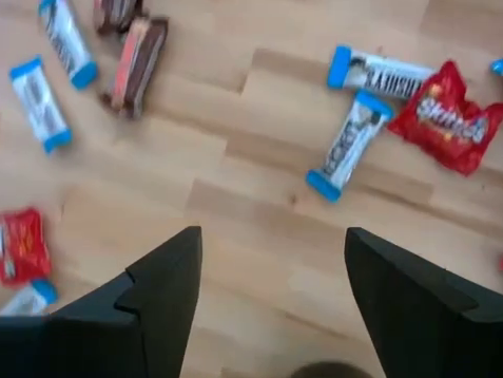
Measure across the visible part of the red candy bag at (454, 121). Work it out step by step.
True size ≈ 7.2 cm
Opposite edges: (417, 92), (486, 147)
Size in pixels = sqrt((486 - 417)^2 + (147 - 92)^2) = 88 px
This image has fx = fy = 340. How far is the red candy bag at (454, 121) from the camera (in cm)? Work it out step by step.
Distance from the camera = focal length * true size / size in pixels = 340 * 7.2 / 88 = 27.8 cm
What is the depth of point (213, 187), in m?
0.32
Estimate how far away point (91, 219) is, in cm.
34.0
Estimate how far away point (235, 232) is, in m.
0.32
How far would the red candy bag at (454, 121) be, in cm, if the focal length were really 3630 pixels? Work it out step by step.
Distance from the camera = focal length * true size / size in pixels = 3630 * 7.2 / 88 = 297.0 cm
